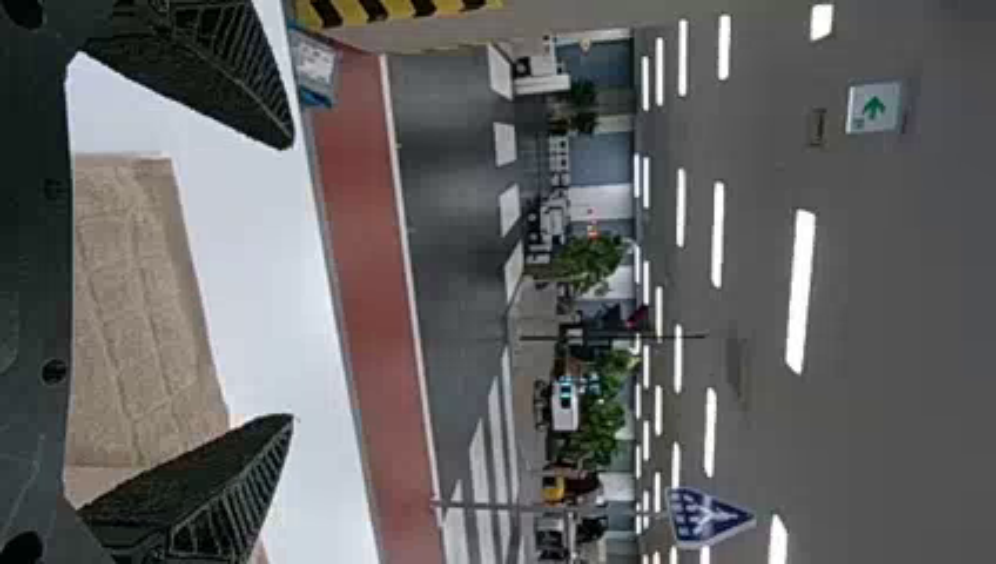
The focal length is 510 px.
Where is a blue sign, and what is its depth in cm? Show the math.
Pixel: (710, 520)
Endpoints: (670, 519), (755, 519)
Span in pixels = 755 - 670 = 85 px
Real span ≈ 48.6 cm
Distance from the camera = focal length * real span / span in pixels = 510 * 48.6 / 85 = 291.6 cm
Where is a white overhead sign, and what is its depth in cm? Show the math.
Pixel: (872, 99)
Endpoints: (873, 83), (873, 130)
Span in pixels = 130 - 83 = 47 px
Real span ≈ 22.8 cm
Distance from the camera = focal length * real span / span in pixels = 510 * 22.8 / 47 = 247.4 cm
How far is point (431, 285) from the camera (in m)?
3.717
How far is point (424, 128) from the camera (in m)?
3.639
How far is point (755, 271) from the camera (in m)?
4.940
